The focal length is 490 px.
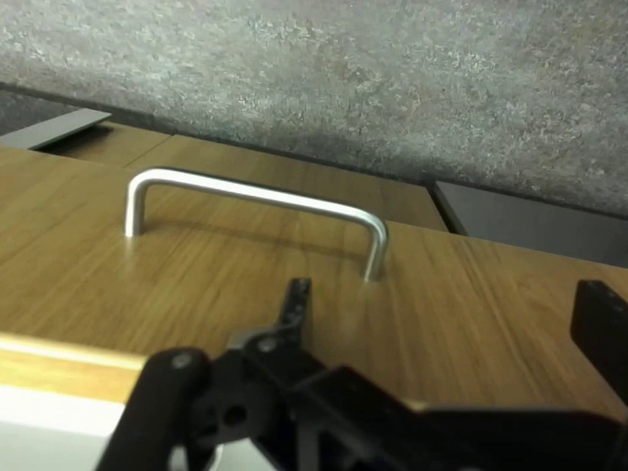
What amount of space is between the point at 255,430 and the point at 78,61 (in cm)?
97.5

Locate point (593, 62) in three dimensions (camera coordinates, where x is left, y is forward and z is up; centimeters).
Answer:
(-49.9, 83.8, 30.9)

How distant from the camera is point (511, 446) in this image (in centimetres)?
8.4

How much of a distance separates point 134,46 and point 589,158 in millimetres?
870

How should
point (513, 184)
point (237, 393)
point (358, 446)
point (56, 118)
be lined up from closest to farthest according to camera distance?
point (358, 446), point (237, 393), point (56, 118), point (513, 184)

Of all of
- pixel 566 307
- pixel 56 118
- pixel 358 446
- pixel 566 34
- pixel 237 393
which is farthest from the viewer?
pixel 566 34

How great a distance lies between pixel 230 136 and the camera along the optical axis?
94.1 cm

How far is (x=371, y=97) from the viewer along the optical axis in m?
0.892

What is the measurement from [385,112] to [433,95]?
3.61 inches

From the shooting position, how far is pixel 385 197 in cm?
76.9

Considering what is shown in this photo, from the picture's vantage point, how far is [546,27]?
82.5 centimetres

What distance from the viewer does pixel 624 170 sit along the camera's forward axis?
0.897m

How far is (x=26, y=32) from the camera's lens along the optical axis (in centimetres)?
91.3

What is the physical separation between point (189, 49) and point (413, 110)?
16.51 inches

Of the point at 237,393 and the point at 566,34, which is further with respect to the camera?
the point at 566,34

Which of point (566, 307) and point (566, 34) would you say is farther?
point (566, 34)

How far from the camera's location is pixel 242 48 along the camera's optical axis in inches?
34.72

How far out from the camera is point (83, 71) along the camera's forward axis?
92.6 centimetres

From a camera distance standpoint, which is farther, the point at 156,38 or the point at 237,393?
the point at 156,38

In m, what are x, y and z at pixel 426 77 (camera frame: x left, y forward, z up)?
(-0.204, 0.871, 0.287)

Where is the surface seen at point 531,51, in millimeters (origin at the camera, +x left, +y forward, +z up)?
(-387, 841, 328)

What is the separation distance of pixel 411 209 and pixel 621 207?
19.29 inches
